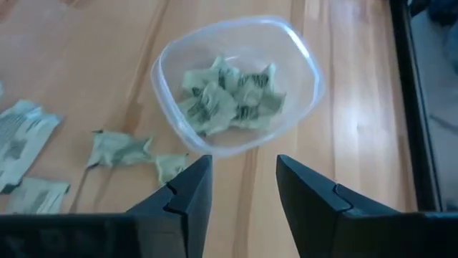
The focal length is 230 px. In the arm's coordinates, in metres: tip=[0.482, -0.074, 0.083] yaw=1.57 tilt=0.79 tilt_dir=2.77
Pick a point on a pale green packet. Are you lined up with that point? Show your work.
Pale green packet: pixel (27, 125)
Where the gripper would land, going straight down: (201, 188)
Error right in the picture ≈ -0.120 m
Error up in the picture ≈ 0.032 m
Picture right, in the arm's axes = (cos(yaw), sin(yaw)) = (cos(1.57), sin(1.57)) = (0.001, 1.000)
Picture up, in the arm's axes = (-sin(yaw), cos(yaw)) = (-1.000, 0.001)
Move = error right · picture right + error up · picture up = -0.120 · (0.001, 1.000) + 0.032 · (-1.000, 0.001) = (-0.032, -0.120) m
Target = tip + move = (0.482, -0.074) + (-0.032, -0.120) = (0.450, -0.194) m
Distance to move = √((-0.032)² + (-0.120)²) = 0.124 m
Lined up (within 0.02 m)? 0.124 ≥ 0.02, so no
